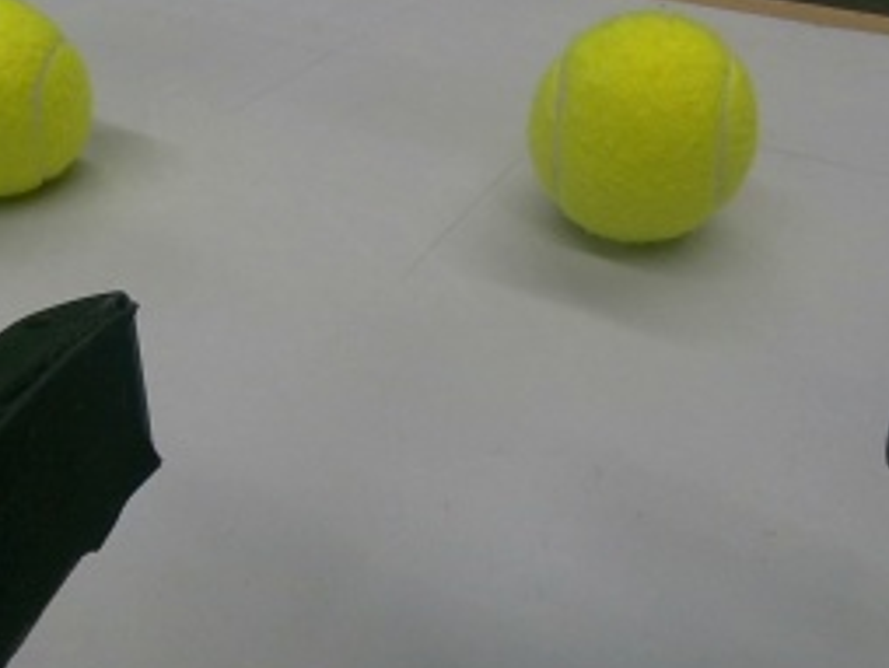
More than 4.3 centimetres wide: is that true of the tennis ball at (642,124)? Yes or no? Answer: Yes.
